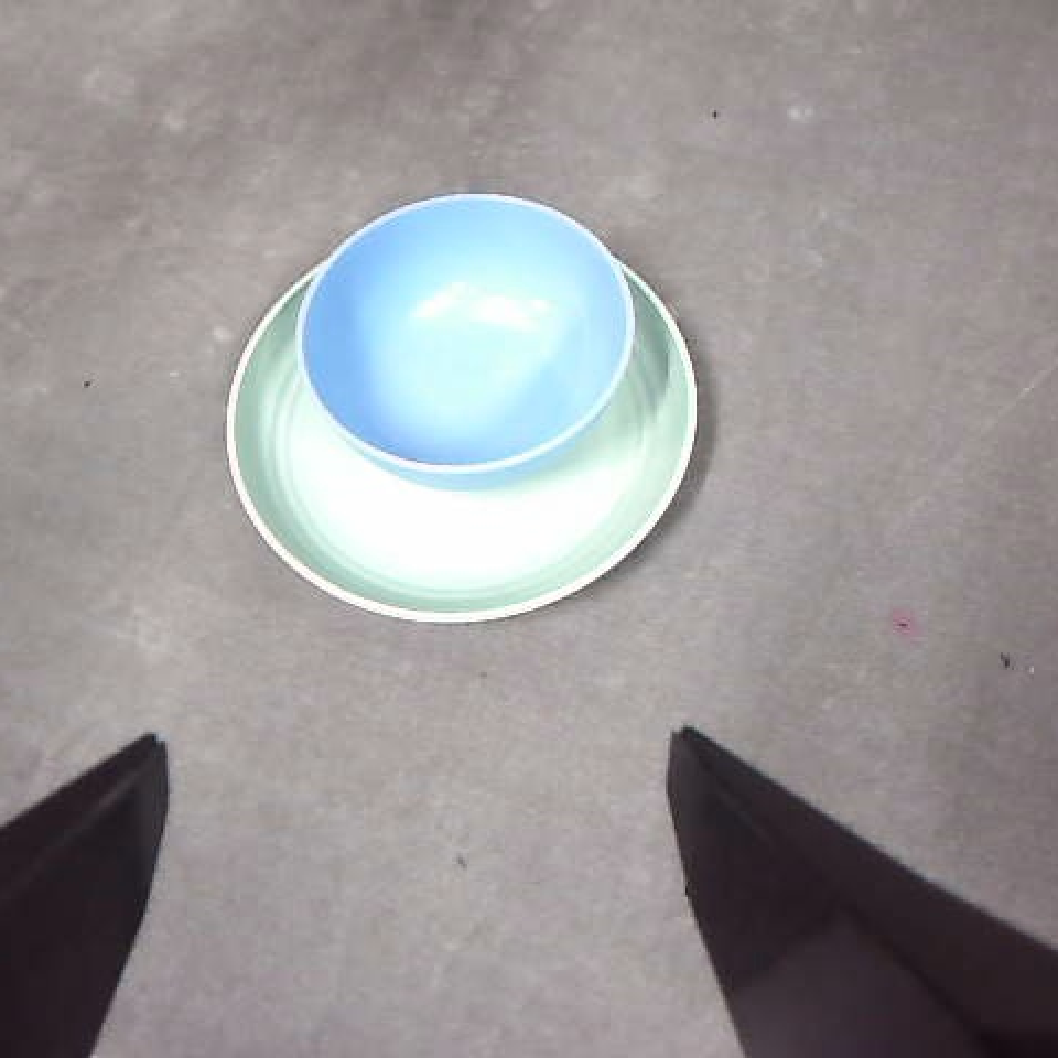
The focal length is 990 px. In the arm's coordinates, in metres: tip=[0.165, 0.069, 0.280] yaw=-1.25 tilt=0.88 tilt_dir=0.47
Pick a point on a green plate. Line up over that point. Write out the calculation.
Green plate: pixel (395, 545)
Spot straight below the gripper: (540, 962)
Offset right in the picture ≈ -0.052 m
Offset up in the picture ≈ 0.163 m
Picture right, in the arm's axes = (cos(yaw), sin(yaw)) = (cos(-1.25), sin(-1.25)) = (0.315, -0.949)
Picture up, in the arm's axes = (-sin(yaw), cos(yaw)) = (0.949, 0.315)
Move = offset right * picture right + offset up * picture up = -0.052 * (0.315, -0.949) + 0.163 * (0.949, 0.315) = (0.138, 0.101) m
New position = tip + move = (0.165, 0.069) + (0.138, 0.101) = (0.303, 0.170) m
Distance to move = sqrt(0.138^2 + 0.101^2) = 0.171 m
Lined up to begin with (within 0.02 m)? 0.171 >= 0.02, so no
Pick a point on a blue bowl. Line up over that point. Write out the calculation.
Blue bowl: pixel (466, 329)
Spot straight below the gripper: (540, 962)
Offset right in the picture ≈ -0.020 m
Offset up in the picture ≈ 0.272 m
Picture right, in the arm's axes = (cos(yaw), sin(yaw)) = (cos(-1.25), sin(-1.25)) = (0.315, -0.949)
Picture up, in the arm's axes = (-sin(yaw), cos(yaw)) = (0.949, 0.315)
Move = offset right * picture right + offset up * picture up = -0.020 * (0.315, -0.949) + 0.272 * (0.949, 0.315) = (0.252, 0.105) m
New position = tip + move = (0.165, 0.069) + (0.252, 0.105) = (0.417, 0.174) m
Distance to move = sqrt(0.252^2 + 0.105^2) = 0.273 m
Lined up to begin with (within 0.02 m)? 0.273 >= 0.02, so no
